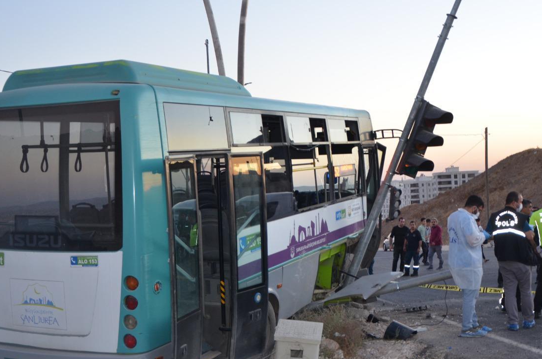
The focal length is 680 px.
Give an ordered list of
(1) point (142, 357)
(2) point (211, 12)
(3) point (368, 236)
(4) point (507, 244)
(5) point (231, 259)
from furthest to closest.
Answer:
(2) point (211, 12)
(3) point (368, 236)
(4) point (507, 244)
(5) point (231, 259)
(1) point (142, 357)

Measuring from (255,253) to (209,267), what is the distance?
0.57 m

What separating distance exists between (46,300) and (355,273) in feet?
21.8

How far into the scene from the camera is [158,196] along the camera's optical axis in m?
6.19

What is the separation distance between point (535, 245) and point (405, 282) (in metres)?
2.09

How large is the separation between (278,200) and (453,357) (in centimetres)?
292

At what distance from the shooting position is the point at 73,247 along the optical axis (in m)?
6.19

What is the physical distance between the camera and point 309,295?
10.4m

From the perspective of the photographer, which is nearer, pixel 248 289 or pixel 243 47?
pixel 248 289

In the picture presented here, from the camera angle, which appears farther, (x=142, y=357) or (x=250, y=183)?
(x=250, y=183)

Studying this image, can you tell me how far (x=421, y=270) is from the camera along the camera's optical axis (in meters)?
21.4

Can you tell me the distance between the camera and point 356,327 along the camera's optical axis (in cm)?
930

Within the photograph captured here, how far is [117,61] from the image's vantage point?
23.9 ft

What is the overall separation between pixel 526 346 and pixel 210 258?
426 cm

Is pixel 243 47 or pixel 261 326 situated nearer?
pixel 261 326

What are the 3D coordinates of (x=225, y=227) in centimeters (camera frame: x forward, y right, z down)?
(748, -49, 52)

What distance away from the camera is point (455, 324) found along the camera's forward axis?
10.6m

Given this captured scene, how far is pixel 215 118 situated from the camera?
762 cm

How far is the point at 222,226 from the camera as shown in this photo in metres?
7.48

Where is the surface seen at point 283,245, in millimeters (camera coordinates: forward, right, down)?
(9017, 167, 873)

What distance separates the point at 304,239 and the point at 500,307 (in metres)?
4.16

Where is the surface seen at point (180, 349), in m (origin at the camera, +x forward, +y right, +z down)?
(6.36, -0.82, 1.55)

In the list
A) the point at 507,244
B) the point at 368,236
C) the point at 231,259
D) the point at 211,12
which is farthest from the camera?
the point at 211,12
